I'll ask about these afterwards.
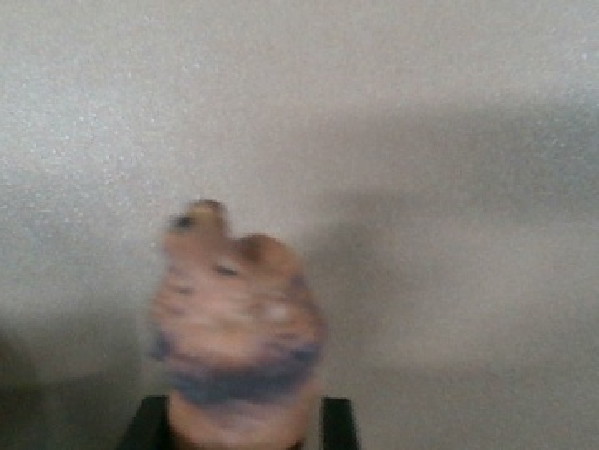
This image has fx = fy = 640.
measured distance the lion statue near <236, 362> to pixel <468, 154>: 3.6 inches.
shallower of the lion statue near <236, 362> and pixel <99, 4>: The lion statue near <236, 362>.
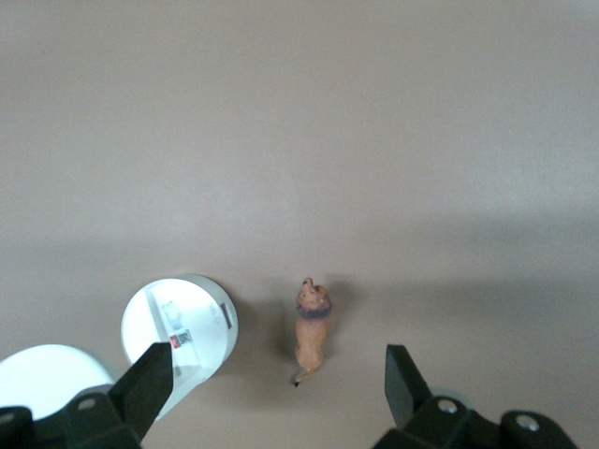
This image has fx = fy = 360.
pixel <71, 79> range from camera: 16.6 inches.
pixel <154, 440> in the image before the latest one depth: 5.5 inches.
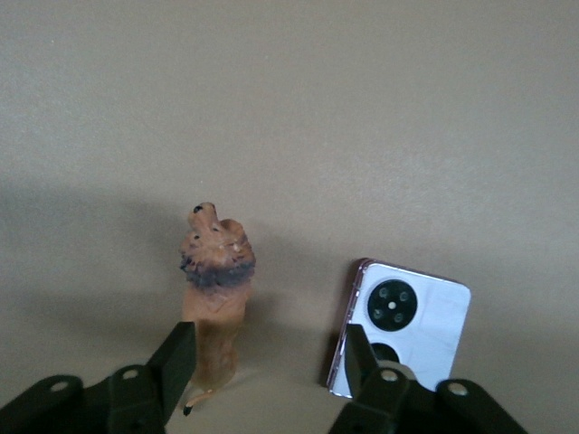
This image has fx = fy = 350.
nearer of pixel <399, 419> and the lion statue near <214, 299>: Pixel <399, 419>.
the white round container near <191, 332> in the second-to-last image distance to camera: 14.8 inches.
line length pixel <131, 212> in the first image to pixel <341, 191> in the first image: 2.3 inches.
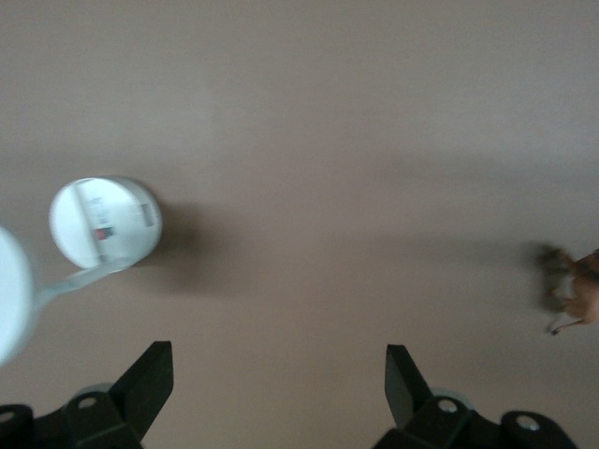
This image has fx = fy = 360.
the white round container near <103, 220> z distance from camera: 16.9 inches.
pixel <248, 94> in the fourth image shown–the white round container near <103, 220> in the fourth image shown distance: 8.9 inches.
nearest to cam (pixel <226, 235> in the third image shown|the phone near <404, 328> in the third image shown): Pixel <226, 235> in the third image shown.
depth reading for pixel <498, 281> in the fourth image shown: 17.7 inches.
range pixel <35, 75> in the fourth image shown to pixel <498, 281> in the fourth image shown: 24.3 inches.
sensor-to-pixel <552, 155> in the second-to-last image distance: 9.0 inches.
